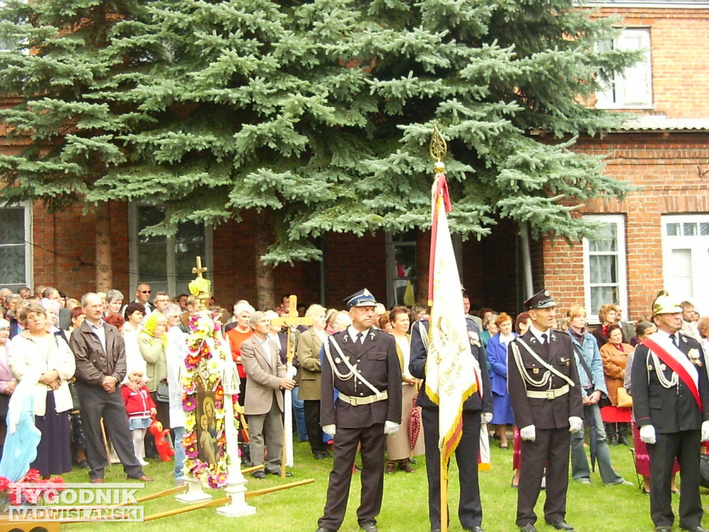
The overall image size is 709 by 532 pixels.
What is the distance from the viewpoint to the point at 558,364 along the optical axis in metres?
8.05

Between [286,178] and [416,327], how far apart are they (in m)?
5.24

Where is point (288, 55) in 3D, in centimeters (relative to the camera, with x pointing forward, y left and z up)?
(1328, 99, 315)

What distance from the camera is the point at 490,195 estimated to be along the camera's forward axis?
44.5ft

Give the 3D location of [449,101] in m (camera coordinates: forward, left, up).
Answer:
(13.20, -1.42, 2.44)

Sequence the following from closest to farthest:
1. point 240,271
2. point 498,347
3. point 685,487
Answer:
point 685,487 < point 498,347 < point 240,271

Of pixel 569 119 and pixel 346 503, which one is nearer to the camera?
pixel 346 503

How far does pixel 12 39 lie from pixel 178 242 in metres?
4.78

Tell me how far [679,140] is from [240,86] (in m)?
7.75

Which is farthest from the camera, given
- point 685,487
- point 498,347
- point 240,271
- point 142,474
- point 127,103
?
point 240,271

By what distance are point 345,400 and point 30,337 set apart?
335cm

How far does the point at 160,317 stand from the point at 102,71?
15.0ft

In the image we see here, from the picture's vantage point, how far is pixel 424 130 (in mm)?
12828

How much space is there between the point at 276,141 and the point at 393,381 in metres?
6.17

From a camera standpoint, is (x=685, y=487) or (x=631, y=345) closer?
(x=685, y=487)

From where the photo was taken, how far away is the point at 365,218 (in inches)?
499

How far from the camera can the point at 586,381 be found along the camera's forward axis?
998cm

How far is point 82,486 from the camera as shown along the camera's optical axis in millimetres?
9031

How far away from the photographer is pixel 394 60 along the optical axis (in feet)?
45.6

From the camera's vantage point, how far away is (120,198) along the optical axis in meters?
13.4

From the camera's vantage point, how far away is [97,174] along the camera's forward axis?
46.9 feet

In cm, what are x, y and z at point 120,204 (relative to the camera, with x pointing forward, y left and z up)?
(1652, 436, 115)

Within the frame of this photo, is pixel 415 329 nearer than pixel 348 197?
Yes
